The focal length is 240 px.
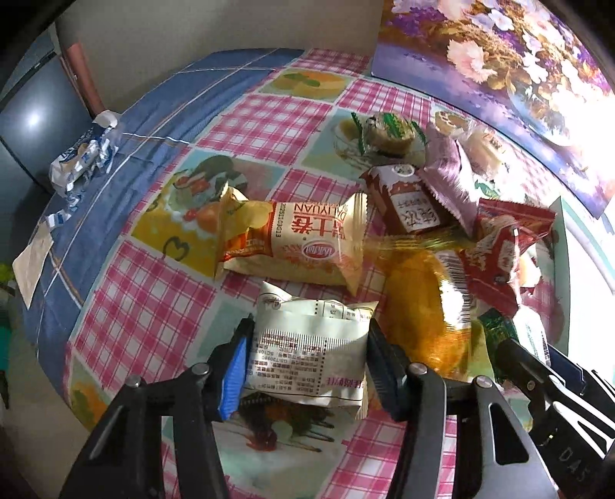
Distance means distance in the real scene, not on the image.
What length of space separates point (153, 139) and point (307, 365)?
0.33m

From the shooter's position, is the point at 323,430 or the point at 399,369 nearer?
the point at 399,369

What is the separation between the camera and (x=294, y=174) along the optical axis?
0.20 meters

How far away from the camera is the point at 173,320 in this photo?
0.15 meters

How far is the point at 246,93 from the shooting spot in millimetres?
267

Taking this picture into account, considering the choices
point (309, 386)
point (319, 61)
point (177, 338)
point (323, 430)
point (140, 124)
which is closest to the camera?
point (309, 386)

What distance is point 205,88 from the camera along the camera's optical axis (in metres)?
0.29

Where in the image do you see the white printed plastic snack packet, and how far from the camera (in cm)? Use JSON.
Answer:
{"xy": [308, 357], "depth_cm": 9.9}

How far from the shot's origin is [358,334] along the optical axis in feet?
0.34

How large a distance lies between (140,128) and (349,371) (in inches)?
16.27

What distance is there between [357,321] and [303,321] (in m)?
0.03

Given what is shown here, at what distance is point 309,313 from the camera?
0.10m

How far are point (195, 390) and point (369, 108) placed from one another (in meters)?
0.32

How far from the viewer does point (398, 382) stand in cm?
7.1

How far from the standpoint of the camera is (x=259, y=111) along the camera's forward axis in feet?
0.80

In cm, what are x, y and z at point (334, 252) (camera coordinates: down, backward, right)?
(-0.7, -13.4, 1.6)

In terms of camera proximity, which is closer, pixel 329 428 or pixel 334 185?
pixel 329 428

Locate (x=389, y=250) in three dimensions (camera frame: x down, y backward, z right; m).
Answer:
(-0.008, -0.147, 0.054)
